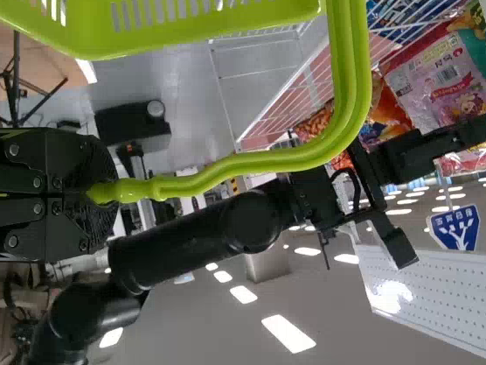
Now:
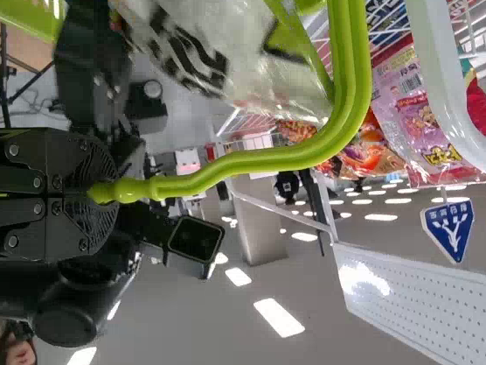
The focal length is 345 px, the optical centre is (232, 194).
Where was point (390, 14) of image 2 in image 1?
[419, 9]
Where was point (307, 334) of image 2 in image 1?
[319, 348]
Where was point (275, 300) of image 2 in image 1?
[283, 316]
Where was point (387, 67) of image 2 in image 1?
[420, 61]
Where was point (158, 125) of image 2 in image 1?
[161, 143]
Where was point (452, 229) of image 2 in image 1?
[459, 235]
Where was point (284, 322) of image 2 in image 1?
[294, 338]
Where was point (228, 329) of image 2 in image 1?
[237, 348]
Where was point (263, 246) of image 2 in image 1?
[267, 262]
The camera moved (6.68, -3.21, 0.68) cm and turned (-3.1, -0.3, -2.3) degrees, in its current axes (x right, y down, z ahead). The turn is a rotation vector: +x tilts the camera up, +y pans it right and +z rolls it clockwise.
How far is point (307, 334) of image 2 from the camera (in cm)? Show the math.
Match in image 1: (319, 348)
Lens distortion: small
With the camera's turn undone = (319, 348) rotated by (3.1, 0.3, 2.3) degrees = (313, 330)
Disparity in x = 313 - 307 = 6 px, too small to triangulate
Depth by eye: about 366.1 cm
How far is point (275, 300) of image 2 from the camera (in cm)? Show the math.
Match in image 1: (283, 316)
Lens distortion: small
With the camera's turn undone = (283, 316) rotated by (3.1, 0.3, 2.3) degrees = (279, 297)
Disparity in x = 279 - 275 = 4 px, too small to triangulate
Depth by eye: about 471.8 cm
